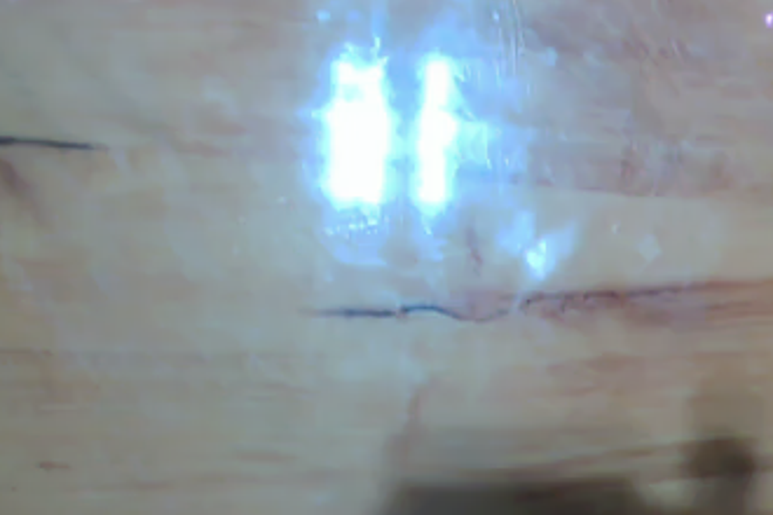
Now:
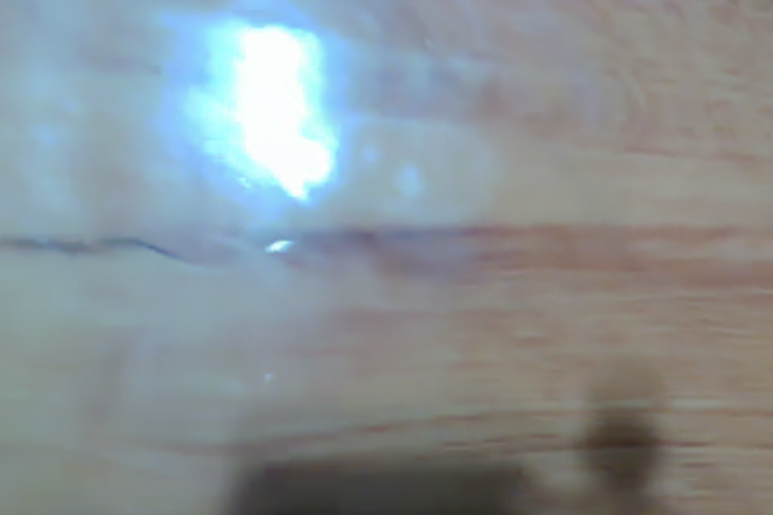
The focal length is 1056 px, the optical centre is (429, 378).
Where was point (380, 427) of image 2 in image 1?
[629, 453]
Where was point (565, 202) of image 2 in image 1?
out of view
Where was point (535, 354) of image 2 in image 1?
[762, 389]
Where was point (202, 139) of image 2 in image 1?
[480, 221]
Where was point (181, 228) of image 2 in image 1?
[464, 294]
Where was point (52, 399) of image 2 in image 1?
[365, 435]
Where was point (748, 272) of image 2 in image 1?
out of view
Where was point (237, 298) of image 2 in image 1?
[509, 349]
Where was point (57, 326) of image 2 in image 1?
[368, 376]
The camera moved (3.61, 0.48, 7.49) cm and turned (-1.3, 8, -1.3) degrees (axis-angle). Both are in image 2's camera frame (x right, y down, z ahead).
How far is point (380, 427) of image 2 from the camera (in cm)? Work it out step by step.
Match in image 1: (629, 453)
Lens distortion: small
Corrected for the turn = (629, 453) rotated by (1.3, -8, 1.3) degrees = (478, 431)
Parallax in x = 478 − 380 = 98 px
Pixels from centre = 478 − 429 = 49 px
Depth = (focal length × move right − pixels from centre × move ahead) / parallax = (1056 × 3.61 − 49 × 7.49) / 98 = (3812.16 − 367.01) / 98 = 3445.15 / 98 = 35.2 cm
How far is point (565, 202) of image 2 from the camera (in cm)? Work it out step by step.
Match in image 1: out of view, so can't triangulate
Estimated depth ≈ 36.1 cm
